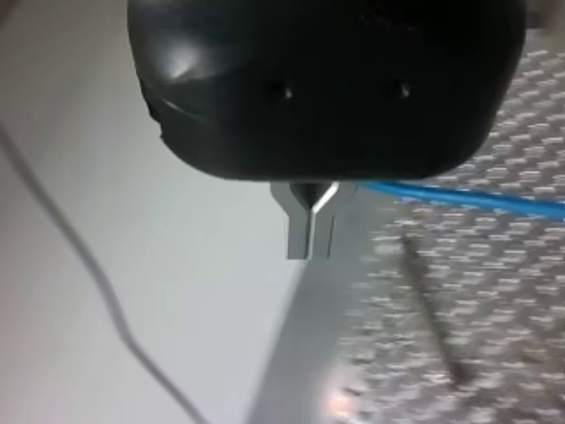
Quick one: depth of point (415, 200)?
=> Somewhere near 381 millimetres.
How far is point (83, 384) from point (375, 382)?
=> About 219 millimetres, straight-line.
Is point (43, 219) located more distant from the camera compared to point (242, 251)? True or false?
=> True
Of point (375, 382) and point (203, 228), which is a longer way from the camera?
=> Point (203, 228), by depth.
